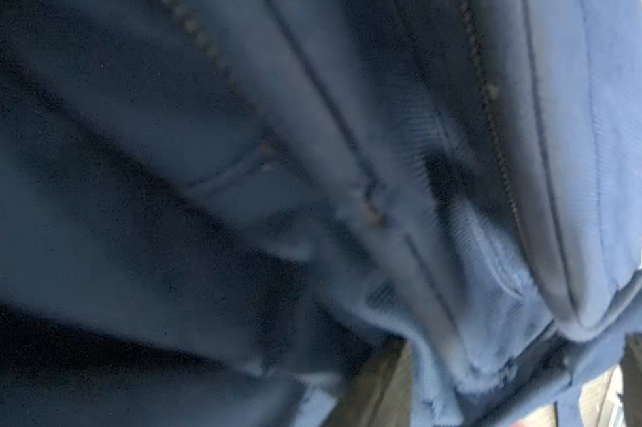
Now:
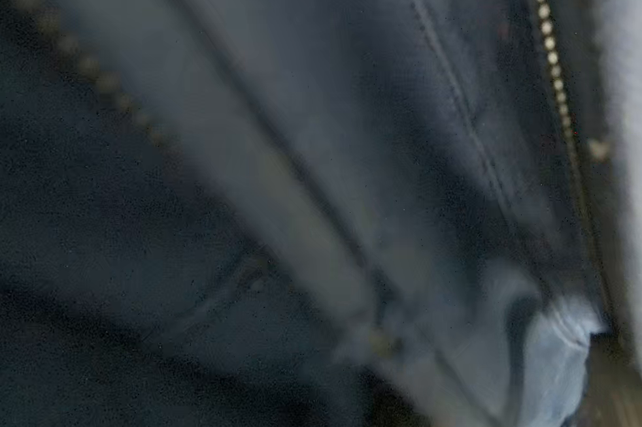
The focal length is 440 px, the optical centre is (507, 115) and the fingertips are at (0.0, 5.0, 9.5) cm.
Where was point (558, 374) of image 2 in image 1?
[502, 318]
